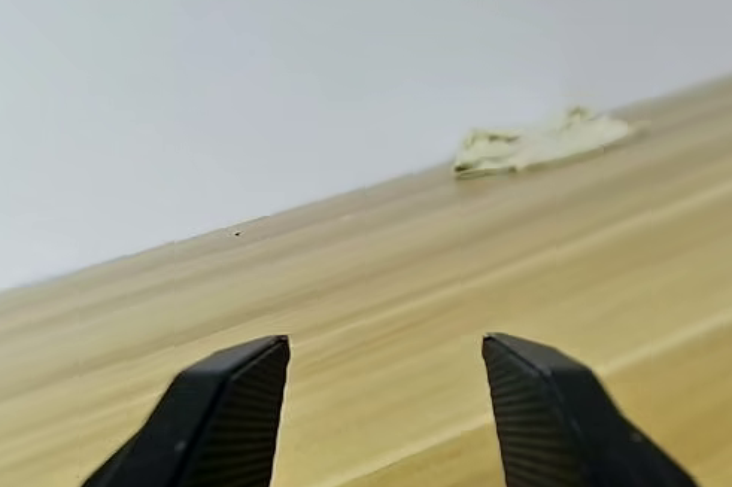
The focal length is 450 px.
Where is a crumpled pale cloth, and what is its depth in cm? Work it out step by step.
Pixel: (538, 142)
Opposite edges: (454, 161), (625, 121)
Apparent size = sqrt((625 - 454)**2 + (161 - 121)**2) = 176 px
Physical size ~ 22.7 cm
Depth = focal length * physical size / apparent size = 450 * 22.7 / 176 = 58.0 cm
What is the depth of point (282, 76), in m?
0.584
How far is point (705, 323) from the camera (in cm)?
21.0
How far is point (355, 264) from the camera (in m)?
0.392
